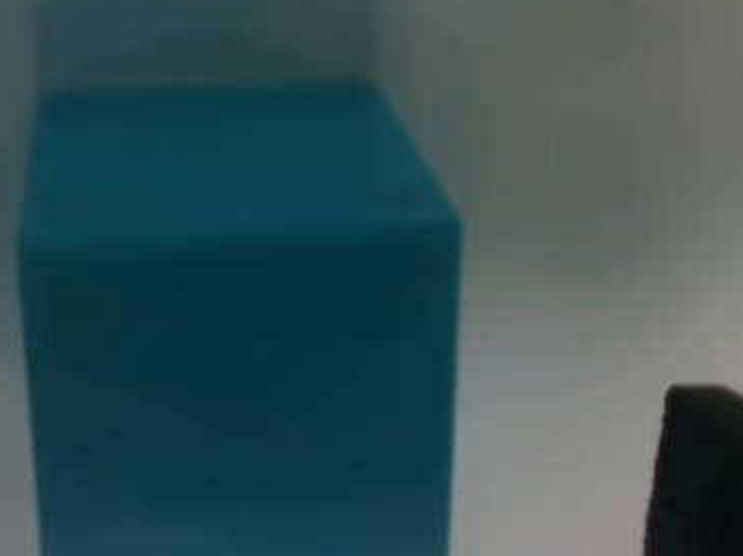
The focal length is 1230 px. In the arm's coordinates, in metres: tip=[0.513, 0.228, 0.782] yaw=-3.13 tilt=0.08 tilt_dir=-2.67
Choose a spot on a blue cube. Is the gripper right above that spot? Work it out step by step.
Blue cube: pixel (241, 347)
Where the gripper would land: (264, 429)
Gap right in the image: about -0.003 m
Gap up in the image: about 0.015 m
Image right, in the arm's axes = (cos(yaw), sin(yaw)) = (cos(-3.13), sin(-3.13)) = (-1.000, -0.012)
Image up, in the arm's axes = (-sin(yaw), cos(yaw)) = (0.012, -1.000)
Move = gap right * image right + gap up * image up = -0.003 * (-1.000, -0.012) + 0.015 * (0.012, -1.000) = (0.003, -0.015) m
New position = tip + move = (0.513, 0.228) + (0.003, -0.015) = (0.516, 0.213) m
Distance to move = sqrt(0.003^2 + (-0.015)^2) = 0.015 m
Lined up (within 0.02 m)? 0.015 < 0.02, so yes
